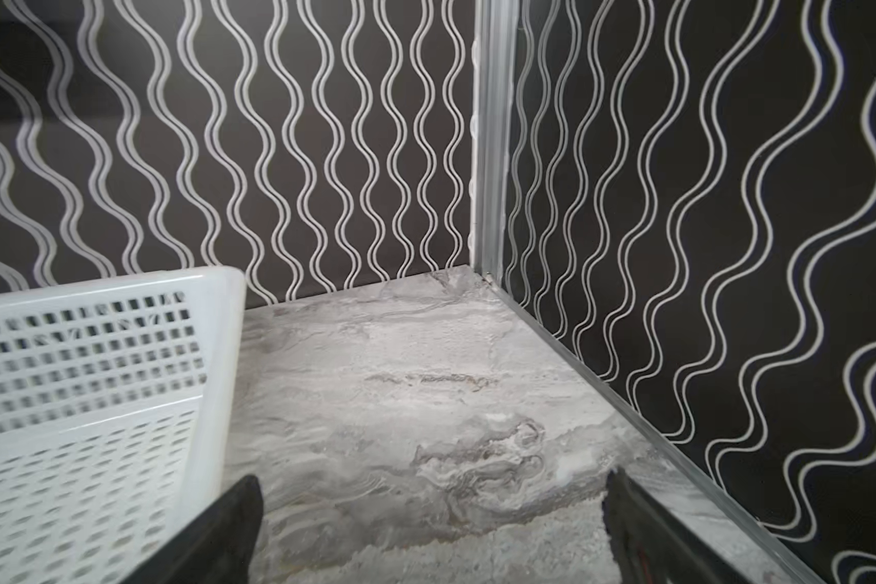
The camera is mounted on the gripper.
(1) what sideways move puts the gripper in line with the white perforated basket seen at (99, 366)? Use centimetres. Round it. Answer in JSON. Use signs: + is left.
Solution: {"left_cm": 26}
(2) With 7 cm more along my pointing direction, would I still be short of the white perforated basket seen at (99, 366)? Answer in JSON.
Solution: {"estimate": true}
